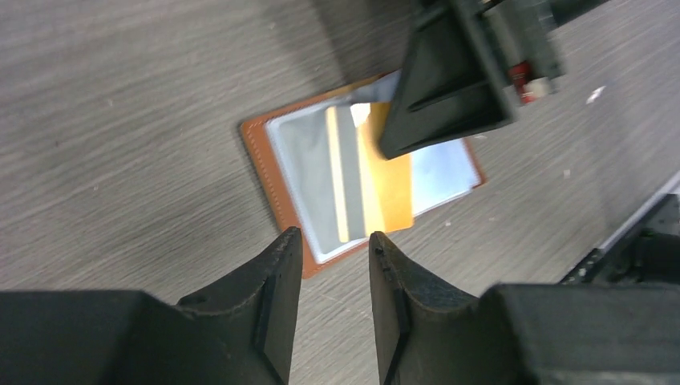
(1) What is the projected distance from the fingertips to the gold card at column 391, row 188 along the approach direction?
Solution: Approx. 0.067m
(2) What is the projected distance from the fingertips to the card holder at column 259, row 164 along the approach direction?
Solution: Approx. 0.057m
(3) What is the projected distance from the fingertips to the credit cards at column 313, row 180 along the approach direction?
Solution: Approx. 0.057m
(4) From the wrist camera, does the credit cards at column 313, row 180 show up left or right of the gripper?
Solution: Left
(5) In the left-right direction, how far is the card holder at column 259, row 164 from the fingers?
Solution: 0.043m left
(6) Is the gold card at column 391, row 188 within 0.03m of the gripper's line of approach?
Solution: No
